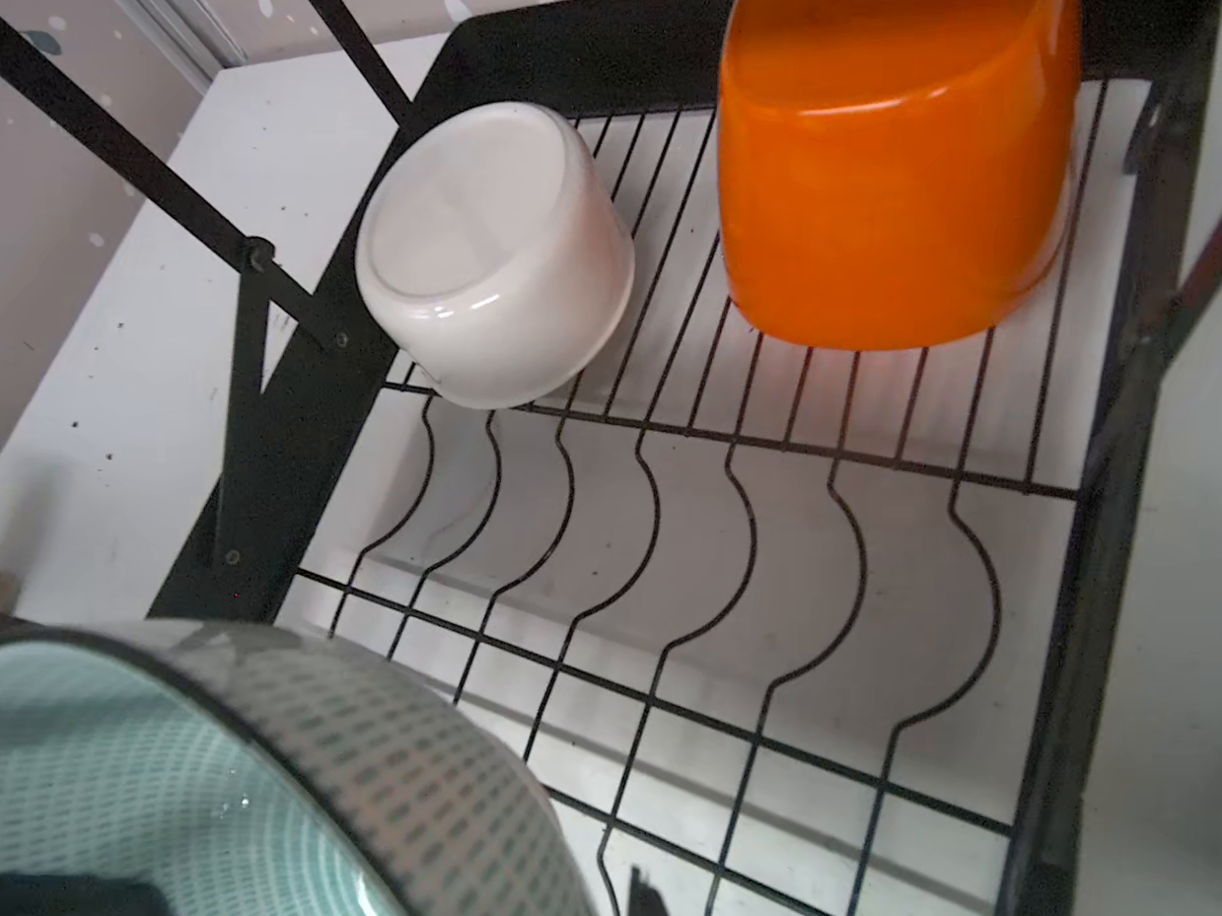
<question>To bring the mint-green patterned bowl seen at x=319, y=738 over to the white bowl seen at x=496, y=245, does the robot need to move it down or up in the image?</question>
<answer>up</answer>
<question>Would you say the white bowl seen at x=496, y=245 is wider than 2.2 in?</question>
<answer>yes</answer>
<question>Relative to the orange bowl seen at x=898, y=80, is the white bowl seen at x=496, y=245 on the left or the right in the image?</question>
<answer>left</answer>
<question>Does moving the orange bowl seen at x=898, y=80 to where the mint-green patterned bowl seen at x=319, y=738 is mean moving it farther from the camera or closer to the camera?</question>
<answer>closer</answer>
